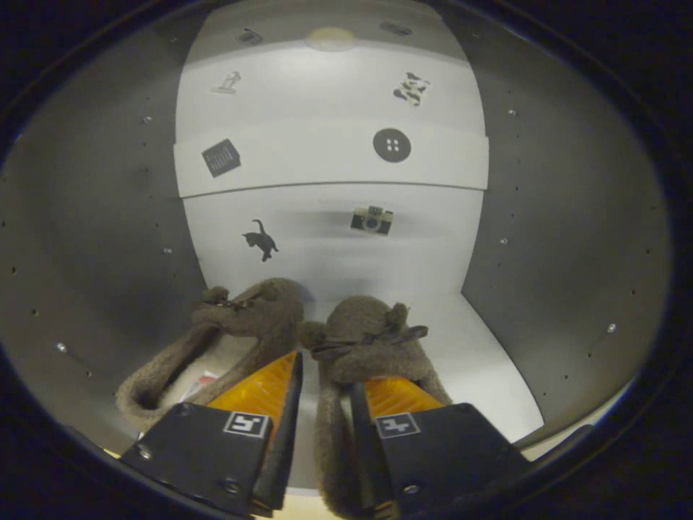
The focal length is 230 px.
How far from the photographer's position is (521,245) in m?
0.186

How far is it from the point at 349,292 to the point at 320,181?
0.164m

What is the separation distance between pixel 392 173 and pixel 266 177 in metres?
0.134

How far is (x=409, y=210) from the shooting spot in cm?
25.5

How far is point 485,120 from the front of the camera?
0.196m

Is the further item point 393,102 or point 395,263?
point 395,263

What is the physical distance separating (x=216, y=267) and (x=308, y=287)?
0.414 ft

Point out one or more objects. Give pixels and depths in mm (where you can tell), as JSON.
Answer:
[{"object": "shoe cabinet", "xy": [94, 217]}, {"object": "cabinet floor", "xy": [483, 368]}, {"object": "back wall", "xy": [325, 238], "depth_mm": 264}, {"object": "shelf", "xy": [332, 155], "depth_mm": 219}]

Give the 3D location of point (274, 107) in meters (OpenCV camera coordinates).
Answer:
(-0.071, -0.187, 0.187)

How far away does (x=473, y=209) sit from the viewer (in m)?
0.257

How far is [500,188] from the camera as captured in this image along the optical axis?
0.684 ft

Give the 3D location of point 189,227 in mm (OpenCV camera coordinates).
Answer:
(-195, -48, 241)

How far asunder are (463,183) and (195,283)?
36.2 centimetres

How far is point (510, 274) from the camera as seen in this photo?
0.207 metres

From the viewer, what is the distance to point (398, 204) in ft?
0.824

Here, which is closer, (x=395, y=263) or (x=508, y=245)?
(x=508, y=245)

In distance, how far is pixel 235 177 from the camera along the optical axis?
0.217 meters
